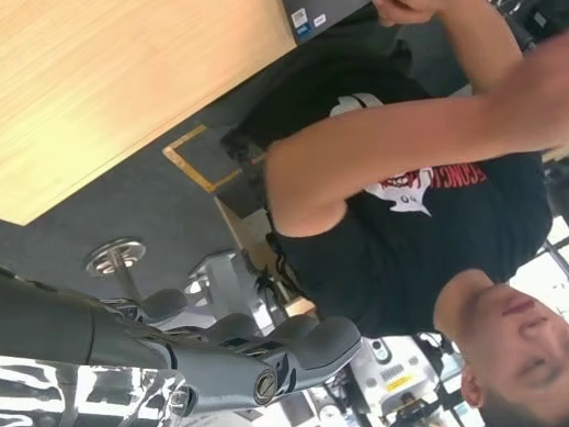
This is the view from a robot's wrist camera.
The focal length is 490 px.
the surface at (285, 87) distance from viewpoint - 36.8 in
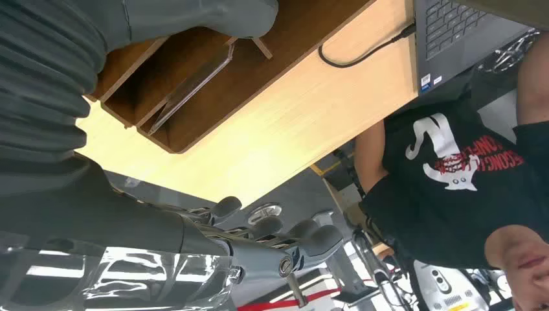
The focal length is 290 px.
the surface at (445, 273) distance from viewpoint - 71.6 in
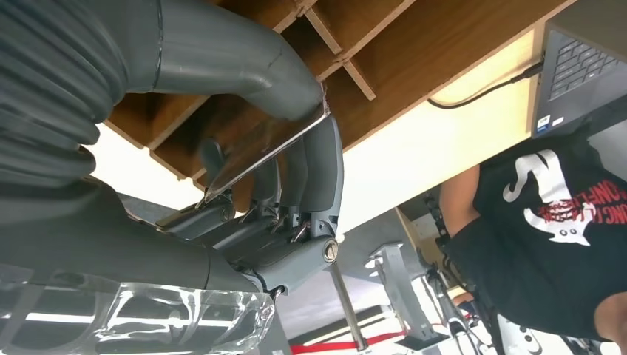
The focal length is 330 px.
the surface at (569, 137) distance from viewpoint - 33.6 in
